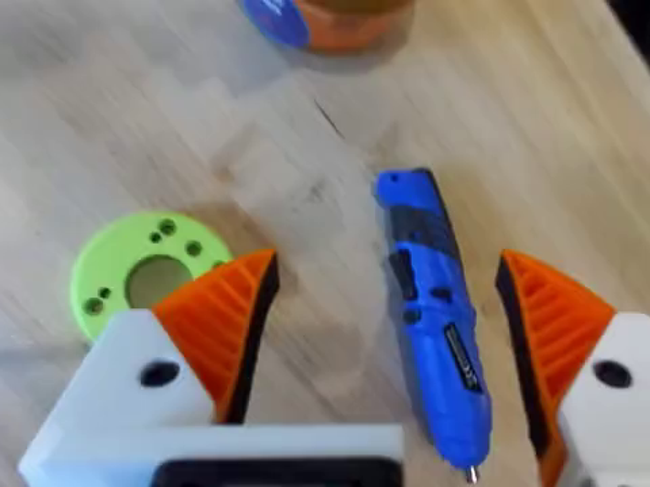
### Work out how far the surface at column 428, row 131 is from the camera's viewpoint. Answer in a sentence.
The camera's distance to the surface at column 428, row 131 comes out to 37.7 cm.

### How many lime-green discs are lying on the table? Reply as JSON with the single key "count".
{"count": 1}

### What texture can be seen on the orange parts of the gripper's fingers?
The orange parts have a row of raised ridges.

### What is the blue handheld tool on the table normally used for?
Driving and removing screws

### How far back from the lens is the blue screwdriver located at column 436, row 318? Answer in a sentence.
Along the camera's viewing axis, the blue screwdriver located at column 436, row 318 is 32.4 cm out.

